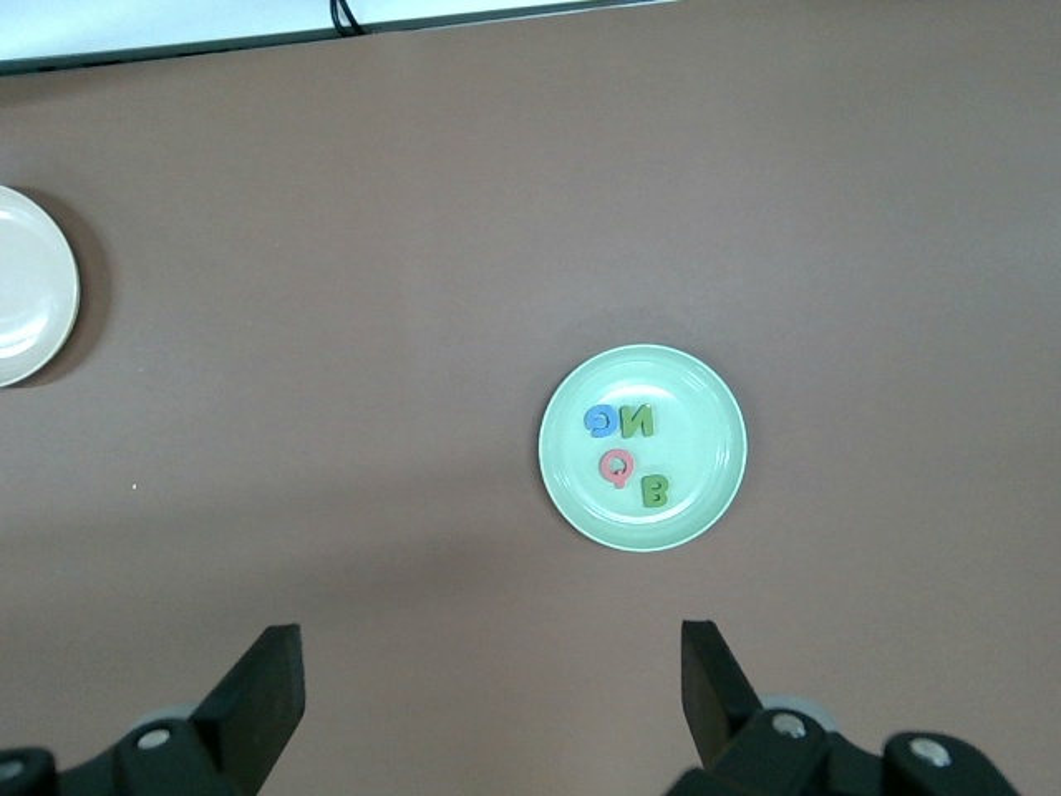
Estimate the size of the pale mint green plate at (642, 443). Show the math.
Physical size ≈ 19.8 cm
Edges: (539, 448), (746, 448)
Size in the image = 746 − 539 = 207 px
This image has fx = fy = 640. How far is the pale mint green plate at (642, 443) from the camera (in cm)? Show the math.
Depth = focal length × physical size / size in the image = 640 × 19.8 / 207 = 61.2 cm
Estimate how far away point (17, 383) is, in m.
0.631
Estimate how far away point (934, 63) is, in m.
0.615
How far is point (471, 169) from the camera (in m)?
0.622
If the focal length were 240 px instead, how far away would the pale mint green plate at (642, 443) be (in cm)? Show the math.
Depth = focal length × physical size / size in the image = 240 × 19.8 / 207 = 23.0 cm
